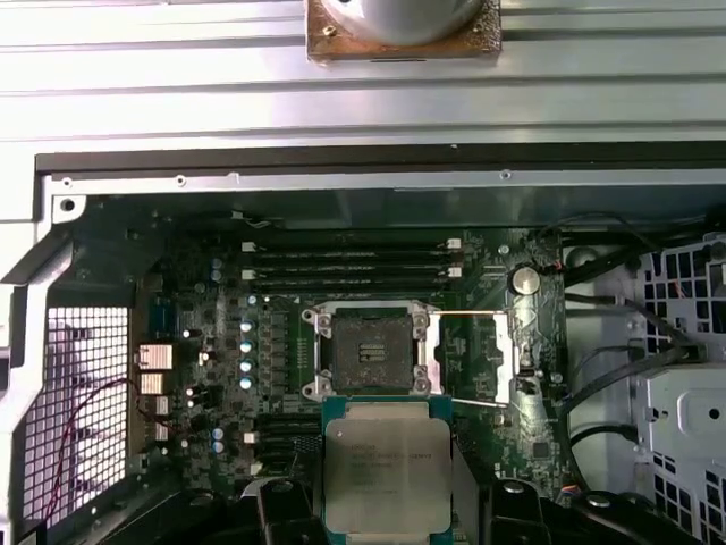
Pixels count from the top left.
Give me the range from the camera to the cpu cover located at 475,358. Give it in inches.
13.0 in
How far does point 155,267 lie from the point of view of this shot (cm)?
32.1 cm
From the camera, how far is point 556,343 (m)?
0.330 m
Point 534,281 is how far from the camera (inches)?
12.9 in
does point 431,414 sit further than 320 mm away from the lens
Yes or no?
no
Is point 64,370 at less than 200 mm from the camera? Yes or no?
no
